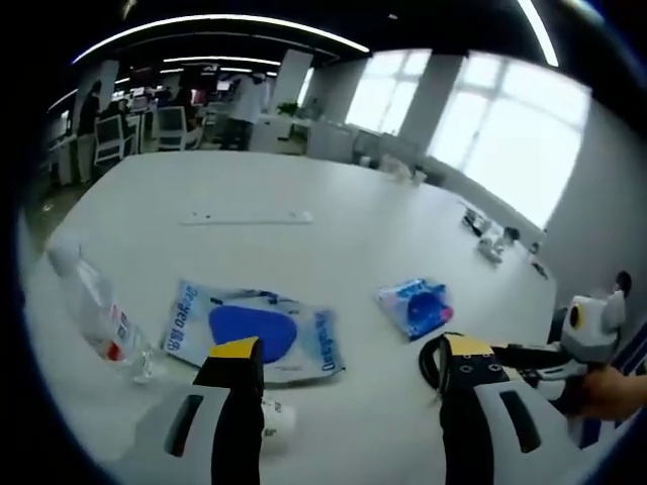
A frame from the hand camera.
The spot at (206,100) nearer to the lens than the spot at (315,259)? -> no
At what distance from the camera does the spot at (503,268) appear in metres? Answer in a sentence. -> It's 0.69 m away.
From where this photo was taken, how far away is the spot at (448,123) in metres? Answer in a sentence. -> I'd say 2.19 m.
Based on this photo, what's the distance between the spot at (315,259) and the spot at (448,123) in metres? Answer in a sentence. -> I'd say 2.79 m.
